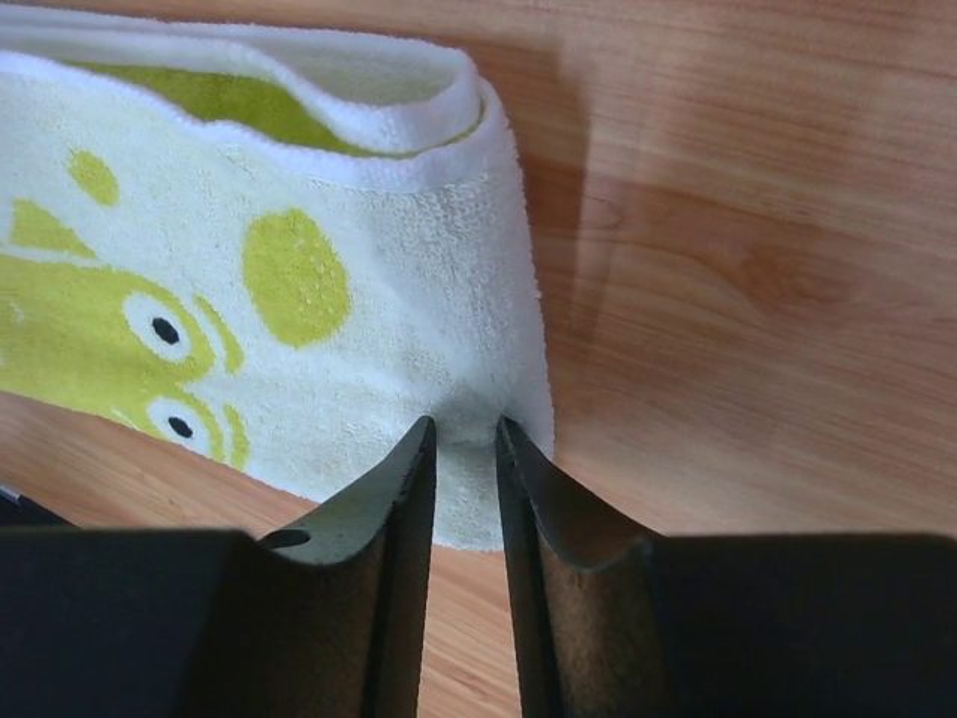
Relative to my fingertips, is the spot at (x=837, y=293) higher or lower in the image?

higher

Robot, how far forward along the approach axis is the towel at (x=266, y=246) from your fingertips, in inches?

0.9 inches

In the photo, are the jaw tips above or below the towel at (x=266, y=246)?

below

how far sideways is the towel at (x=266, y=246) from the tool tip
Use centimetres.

4.6 centimetres left

